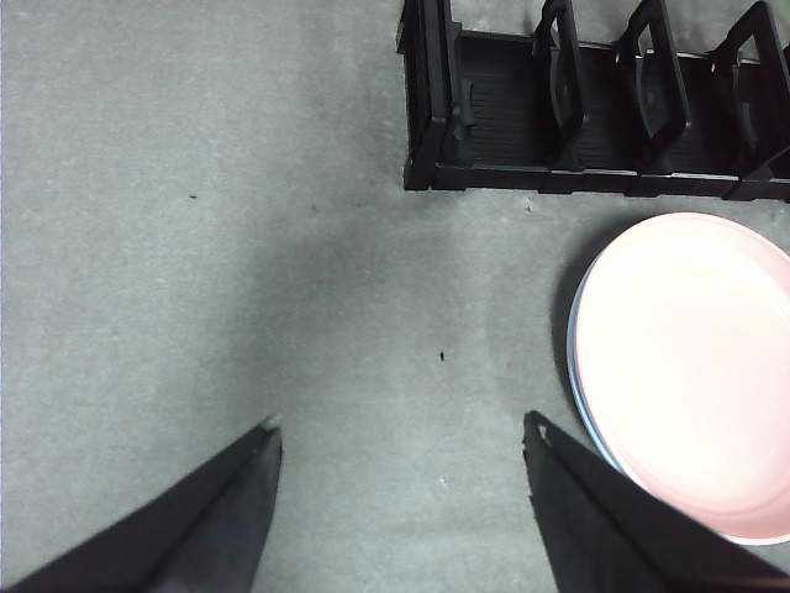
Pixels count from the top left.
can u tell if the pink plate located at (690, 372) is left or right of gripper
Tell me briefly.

From what I can see, right.

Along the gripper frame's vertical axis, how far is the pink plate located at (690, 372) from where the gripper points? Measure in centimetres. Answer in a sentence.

Move the gripper 10.3 cm down.

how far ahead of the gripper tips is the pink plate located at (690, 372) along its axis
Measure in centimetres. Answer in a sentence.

That'd be 22.1 cm.

